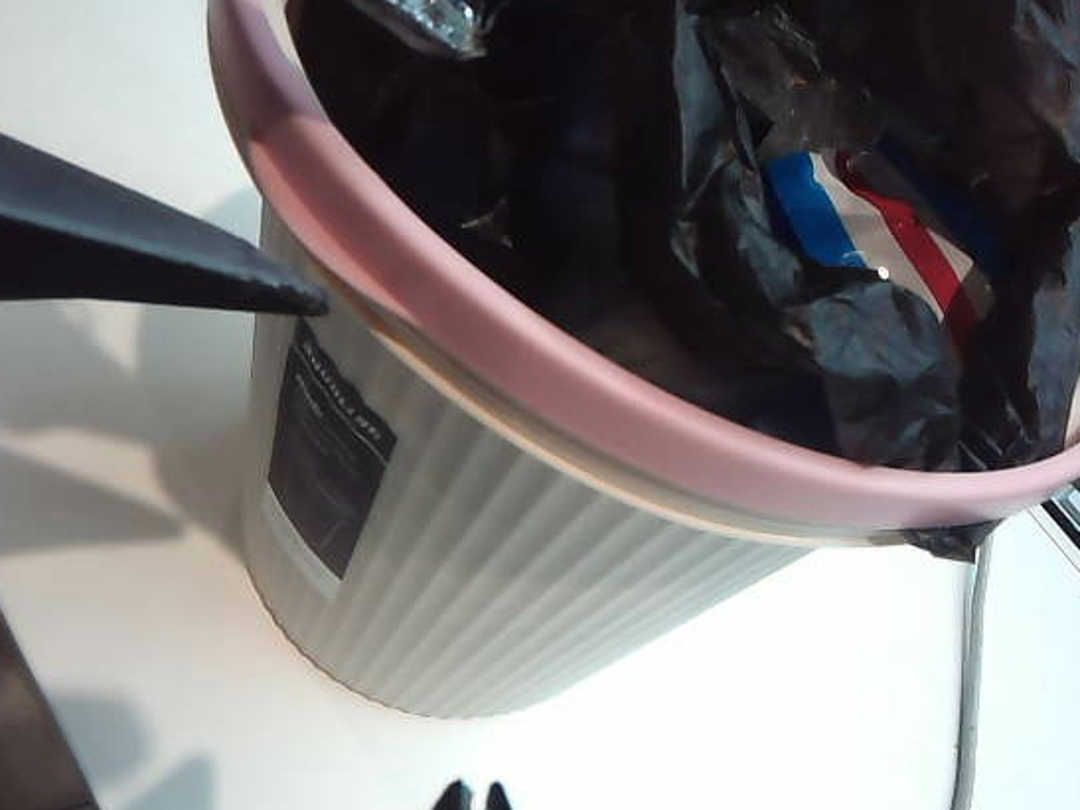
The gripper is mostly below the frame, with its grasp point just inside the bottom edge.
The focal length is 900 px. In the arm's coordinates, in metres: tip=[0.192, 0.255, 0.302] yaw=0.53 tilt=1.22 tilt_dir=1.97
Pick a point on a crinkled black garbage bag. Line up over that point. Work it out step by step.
Crinkled black garbage bag: pixel (699, 85)
Spot straight below the gripper: below the image
Offset right in the image ≈ 0.021 m
Offset up in the image ≈ 0.106 m
Image right, in the arm's axes = (cos(yaw), sin(yaw)) = (cos(0.53), sin(0.53)) = (0.863, 0.506)
Image up, in the arm's axes = (-sin(yaw), cos(yaw)) = (-0.506, 0.863)
Move = offset right × image right + offset up × image up = 0.021 × (0.863, 0.506) + 0.106 × (-0.506, 0.863) = (-0.036, 0.102) m
Target = tip + move = (0.192, 0.255) + (-0.036, 0.102) = (0.156, 0.357) m
Distance to move = √((-0.036)² + 0.102²) = 0.108 m
Lined up before moving (within 0.02 m)? 0.108 ≥ 0.02, so no
